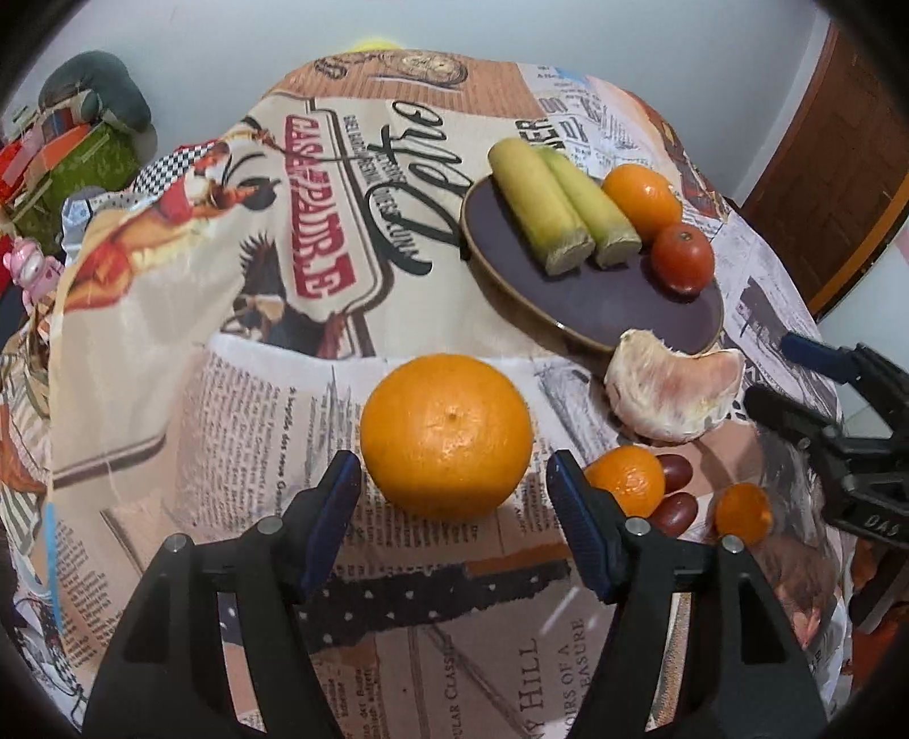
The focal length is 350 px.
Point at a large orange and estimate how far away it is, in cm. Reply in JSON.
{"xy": [446, 435], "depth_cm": 10.7}
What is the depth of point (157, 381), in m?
0.145
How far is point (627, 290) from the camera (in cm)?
20.6
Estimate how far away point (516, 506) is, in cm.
13.6
